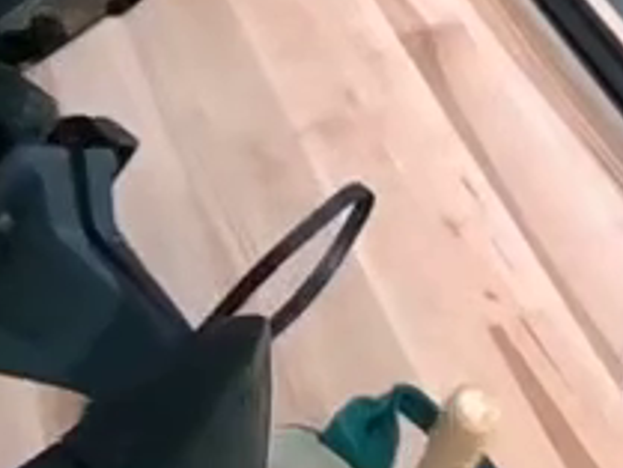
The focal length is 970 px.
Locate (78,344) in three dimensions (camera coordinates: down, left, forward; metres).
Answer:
(0.027, 0.057, 0.246)

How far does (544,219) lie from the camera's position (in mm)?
531

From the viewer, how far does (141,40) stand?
0.630m

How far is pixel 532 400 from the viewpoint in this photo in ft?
1.550

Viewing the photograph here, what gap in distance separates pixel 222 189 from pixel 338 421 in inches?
10.47

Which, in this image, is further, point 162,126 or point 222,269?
point 162,126

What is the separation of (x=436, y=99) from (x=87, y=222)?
358 millimetres

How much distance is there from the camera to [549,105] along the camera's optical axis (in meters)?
0.575

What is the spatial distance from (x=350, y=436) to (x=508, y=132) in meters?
0.302

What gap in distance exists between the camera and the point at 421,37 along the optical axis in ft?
2.018

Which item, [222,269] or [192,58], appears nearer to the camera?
[222,269]

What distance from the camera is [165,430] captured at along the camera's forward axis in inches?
3.07

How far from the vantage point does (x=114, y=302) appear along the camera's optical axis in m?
0.244

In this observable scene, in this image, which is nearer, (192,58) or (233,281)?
(233,281)

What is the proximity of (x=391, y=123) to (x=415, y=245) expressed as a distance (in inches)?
3.49

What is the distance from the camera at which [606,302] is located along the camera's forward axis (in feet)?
1.638

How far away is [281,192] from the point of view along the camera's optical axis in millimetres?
555

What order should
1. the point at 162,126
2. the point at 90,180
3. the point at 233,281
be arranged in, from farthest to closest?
the point at 162,126 > the point at 233,281 > the point at 90,180

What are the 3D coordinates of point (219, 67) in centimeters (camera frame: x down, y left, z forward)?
(-10.6, 5.7, 61.2)

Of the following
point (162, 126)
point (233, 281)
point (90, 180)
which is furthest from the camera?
point (162, 126)

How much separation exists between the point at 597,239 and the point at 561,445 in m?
0.121

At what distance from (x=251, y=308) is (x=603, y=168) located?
216 millimetres

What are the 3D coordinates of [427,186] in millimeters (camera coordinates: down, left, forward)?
(-28, -68, 550)
